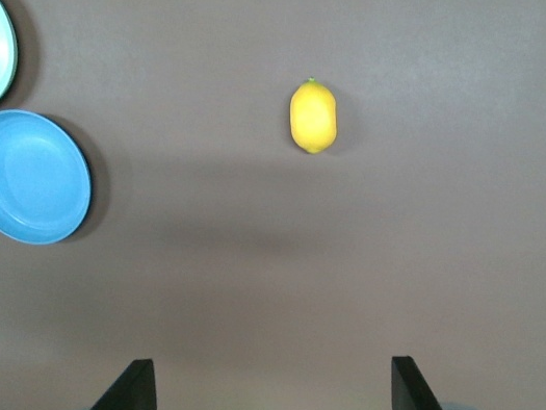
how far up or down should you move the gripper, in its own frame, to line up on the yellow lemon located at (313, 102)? It's 15.5 cm up.
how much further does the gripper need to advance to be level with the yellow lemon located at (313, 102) Around 32.4 cm to go.
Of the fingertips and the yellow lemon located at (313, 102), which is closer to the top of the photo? The yellow lemon located at (313, 102) is closer to the top edge than the fingertips.
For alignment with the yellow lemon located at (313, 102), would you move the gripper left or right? Easy: right.
